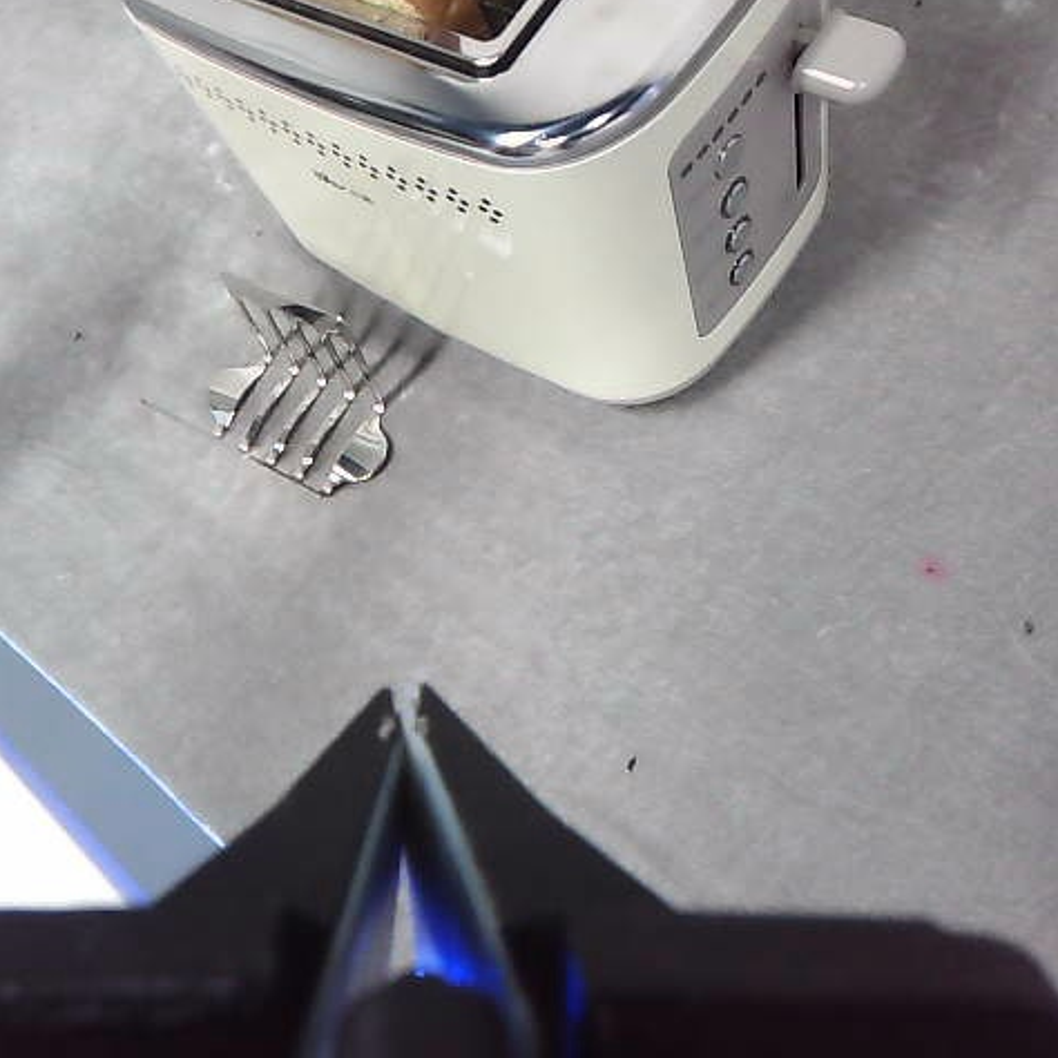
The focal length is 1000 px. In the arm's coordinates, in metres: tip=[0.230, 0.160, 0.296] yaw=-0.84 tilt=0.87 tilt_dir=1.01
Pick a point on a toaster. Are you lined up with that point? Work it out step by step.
Toaster: pixel (568, 168)
Going straight down, the gripper lands at: (638, 931)
Gap right in the picture ≈ 0.014 m, ignoring height (the point only appears left of the landing spot because of the viewpoint)
Gap up in the picture ≈ 0.193 m
Picture right, in the arm's axes = (cos(yaw), sin(yaw)) = (cos(-0.84), sin(-0.84)) = (0.667, -0.745)
Picture up, in the arm's axes = (-sin(yaw), cos(yaw)) = (0.745, 0.667)
Move = gap right × picture right + gap up × picture up = 0.014 × (0.667, -0.745) + 0.193 × (0.745, 0.667) = (0.153, 0.118) m
Goal = tip + move = (0.230, 0.160) + (0.153, 0.118) = (0.383, 0.278) m
Distance to move = √(0.153² + 0.118²) = 0.193 m
Lined up (within 0.02 m)? 0.193 ≥ 0.02, so no
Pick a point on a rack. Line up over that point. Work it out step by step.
Rack: pixel (304, 389)
Going straight down, the gripper lands at: (638, 931)
Gap right in the picture ≈ -0.141 m
Gap up in the picture ≈ 0.252 m
Picture right, in the arm's axes = (cos(yaw), sin(yaw)) = (cos(-0.84), sin(-0.84)) = (0.667, -0.745)
Picture up, in the arm's axes = (-sin(yaw), cos(yaw)) = (0.745, 0.667)
Move = gap right × picture right + gap up × picture up = -0.141 × (0.667, -0.745) + 0.252 × (0.745, 0.667) = (0.094, 0.273) m
Goal = tip + move = (0.230, 0.160) + (0.094, 0.273) = (0.324, 0.433) m
Distance to move = √(0.094² + 0.273²) = 0.289 m
Lined up already (within 0.02 m)? 0.289 ≥ 0.02, so no
